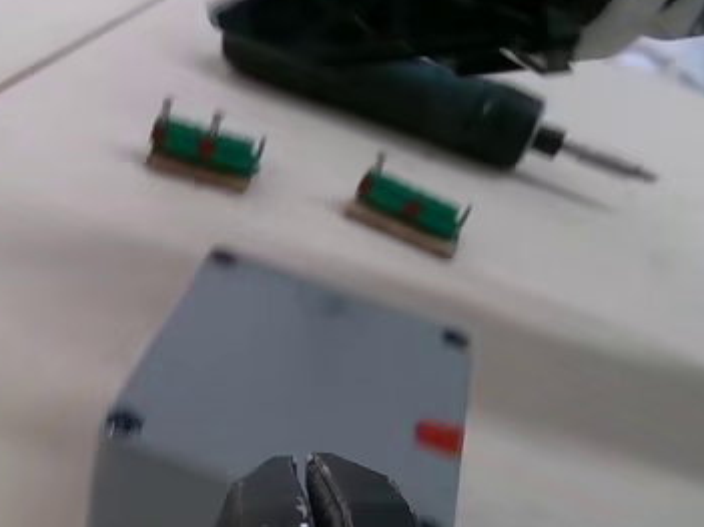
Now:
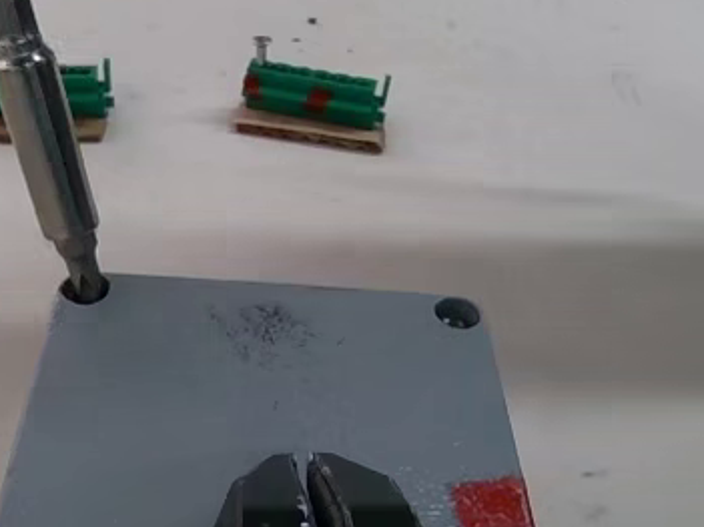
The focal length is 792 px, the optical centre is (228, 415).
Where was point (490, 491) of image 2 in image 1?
[440, 433]
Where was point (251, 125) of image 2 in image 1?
[358, 214]
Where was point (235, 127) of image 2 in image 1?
[345, 213]
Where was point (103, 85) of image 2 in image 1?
[255, 157]
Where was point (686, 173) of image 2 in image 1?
[686, 343]
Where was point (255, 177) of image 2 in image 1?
[349, 250]
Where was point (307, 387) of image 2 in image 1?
[345, 343]
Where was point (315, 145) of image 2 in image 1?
[400, 242]
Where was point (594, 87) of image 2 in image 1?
[634, 264]
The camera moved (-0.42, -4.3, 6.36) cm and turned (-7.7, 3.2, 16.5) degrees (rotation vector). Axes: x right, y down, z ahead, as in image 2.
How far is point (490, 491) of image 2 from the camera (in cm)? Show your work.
Same point in image 1: (440, 433)
Lens distortion: small
Without the rotation = (440, 433) rotated by (7.7, -3.2, -16.5) degrees = (377, 273)
Disparity in y = 273 − 491 = -218 px
Pixels from centre = 273 − 415 = -142 px
Depth = (focal length × move down − pixels from centre × move ahead) ÷ disparity = (792 × (-4.3) − (-142) × 6.36) ÷ (-218) = (-3405.6 − (-903.12)) ÷ (-218) = -2502.48 ÷ (-218) = 11.5 cm
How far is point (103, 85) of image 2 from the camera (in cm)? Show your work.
Same point in image 1: (255, 157)
Lens distortion: small
Without the rotation = (255, 157) rotated by (7.7, -3.2, -16.5) degrees = (117, 43)
Disparity in y = 43 − 85 = -42 px
Pixels from centre = 43 − 415 = -372 px
Depth = (focal length × move down − pixels from centre × move ahead) ÷ disparity = (792 × (-4.3) − (-372) × 6.36) ÷ (-42) = (-3405.6 − (-2365.92)) ÷ (-42) = -1039.68 ÷ (-42) = 24.8 cm
